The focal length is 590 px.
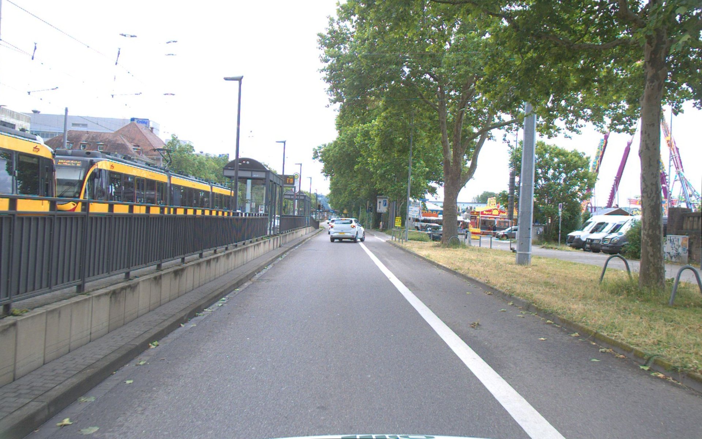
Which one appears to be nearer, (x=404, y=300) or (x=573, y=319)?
(x=573, y=319)

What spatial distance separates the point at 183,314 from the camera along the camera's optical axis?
8.38 metres

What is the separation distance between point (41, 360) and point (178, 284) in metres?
4.48

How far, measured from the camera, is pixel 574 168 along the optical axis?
5214 centimetres

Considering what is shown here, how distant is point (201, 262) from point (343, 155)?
6281cm

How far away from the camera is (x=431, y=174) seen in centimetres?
5942

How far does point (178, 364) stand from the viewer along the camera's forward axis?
19.9 ft

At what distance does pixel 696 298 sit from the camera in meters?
11.2

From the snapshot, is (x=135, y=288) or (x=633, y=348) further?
(x=135, y=288)

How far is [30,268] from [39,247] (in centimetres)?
22

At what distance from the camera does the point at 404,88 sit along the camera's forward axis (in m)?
32.7

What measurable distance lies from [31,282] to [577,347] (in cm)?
604

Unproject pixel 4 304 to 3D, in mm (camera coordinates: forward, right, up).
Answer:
(4733, -2819, -675)

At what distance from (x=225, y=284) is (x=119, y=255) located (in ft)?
15.7

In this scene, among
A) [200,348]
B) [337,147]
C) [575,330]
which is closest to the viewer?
[200,348]

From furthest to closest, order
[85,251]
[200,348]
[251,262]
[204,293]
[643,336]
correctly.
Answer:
[251,262]
[204,293]
[643,336]
[200,348]
[85,251]

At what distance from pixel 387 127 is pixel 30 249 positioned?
114 ft

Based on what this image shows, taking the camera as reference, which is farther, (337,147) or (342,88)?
(337,147)

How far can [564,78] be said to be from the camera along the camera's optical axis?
1677 cm

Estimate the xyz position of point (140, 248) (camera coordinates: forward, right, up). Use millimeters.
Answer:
(8118, -2979, -431)

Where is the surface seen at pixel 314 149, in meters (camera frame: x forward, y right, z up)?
(76.63, -5.42, 8.17)

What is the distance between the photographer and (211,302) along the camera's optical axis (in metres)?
9.98

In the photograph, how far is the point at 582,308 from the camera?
9.17 m
